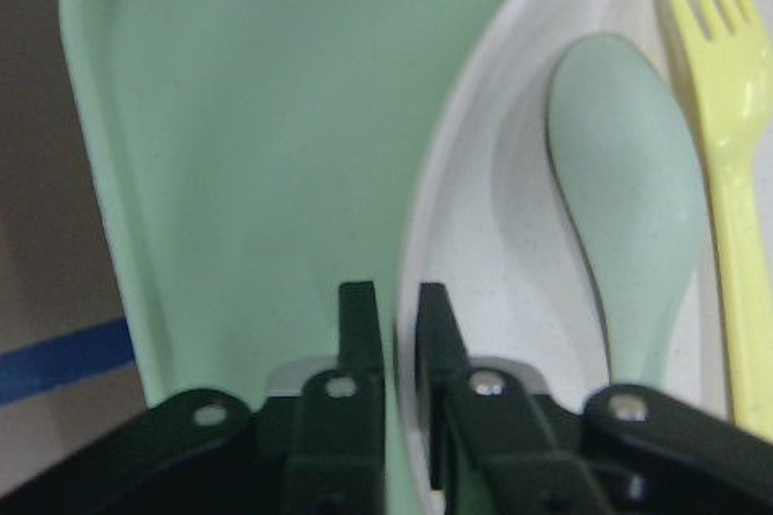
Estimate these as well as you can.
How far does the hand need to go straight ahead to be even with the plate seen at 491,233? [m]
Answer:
0.018 meters
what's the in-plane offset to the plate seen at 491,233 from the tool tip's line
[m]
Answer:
right: 0.023 meters; up: 0.016 meters
